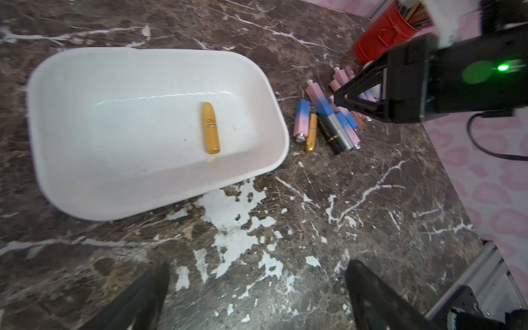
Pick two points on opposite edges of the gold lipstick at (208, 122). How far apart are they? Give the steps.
Real size: about 7.3 cm
Edges: (206, 102), (213, 154)
Size in pixels = sqrt((213 - 206)^2 + (154 - 102)^2) = 52 px
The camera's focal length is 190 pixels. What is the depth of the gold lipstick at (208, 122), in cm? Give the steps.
Distance = focal length * real size / size in pixels = 190 * 7.3 / 52 = 26.7 cm
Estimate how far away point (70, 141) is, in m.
0.19
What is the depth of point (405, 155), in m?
0.45
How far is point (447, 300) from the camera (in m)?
0.36
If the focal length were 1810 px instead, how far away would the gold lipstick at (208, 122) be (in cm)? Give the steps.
Distance = focal length * real size / size in pixels = 1810 * 7.3 / 52 = 254.1 cm
